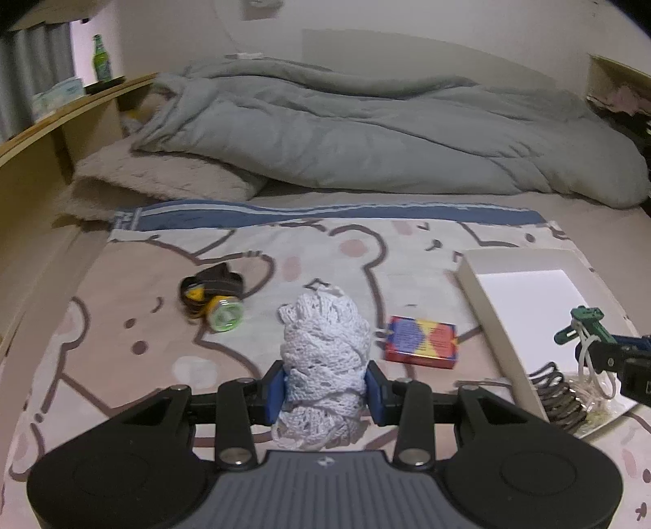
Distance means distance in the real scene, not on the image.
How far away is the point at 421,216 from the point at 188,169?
0.484m

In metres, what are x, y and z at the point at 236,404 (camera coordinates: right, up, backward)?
(-0.027, -0.033, -0.085)

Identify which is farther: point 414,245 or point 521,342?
point 414,245

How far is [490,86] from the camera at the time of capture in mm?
792

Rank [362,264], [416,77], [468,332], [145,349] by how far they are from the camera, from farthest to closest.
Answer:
[416,77], [362,264], [468,332], [145,349]

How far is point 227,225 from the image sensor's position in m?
0.546

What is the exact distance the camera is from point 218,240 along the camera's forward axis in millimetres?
521

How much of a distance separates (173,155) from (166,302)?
1.087ft

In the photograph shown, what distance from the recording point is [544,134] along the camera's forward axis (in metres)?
0.675

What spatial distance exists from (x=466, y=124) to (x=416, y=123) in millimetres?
152

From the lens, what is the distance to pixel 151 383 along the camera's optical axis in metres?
0.324

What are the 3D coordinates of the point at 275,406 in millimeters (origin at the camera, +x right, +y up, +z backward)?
(-19, -41, -108)

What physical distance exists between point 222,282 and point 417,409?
355 mm

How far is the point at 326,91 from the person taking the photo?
2.491ft

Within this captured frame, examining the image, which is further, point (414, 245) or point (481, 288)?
point (414, 245)

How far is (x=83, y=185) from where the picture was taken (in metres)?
0.513

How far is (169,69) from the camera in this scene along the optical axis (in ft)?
2.670

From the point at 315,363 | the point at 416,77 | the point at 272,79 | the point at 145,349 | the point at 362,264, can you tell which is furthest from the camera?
the point at 416,77

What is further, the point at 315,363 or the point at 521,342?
the point at 521,342

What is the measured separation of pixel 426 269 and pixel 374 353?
180 millimetres

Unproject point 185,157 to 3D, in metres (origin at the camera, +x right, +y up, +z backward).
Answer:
(-0.291, 0.292, -0.541)

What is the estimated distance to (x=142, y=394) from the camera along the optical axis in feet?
1.014

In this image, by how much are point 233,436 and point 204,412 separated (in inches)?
1.04
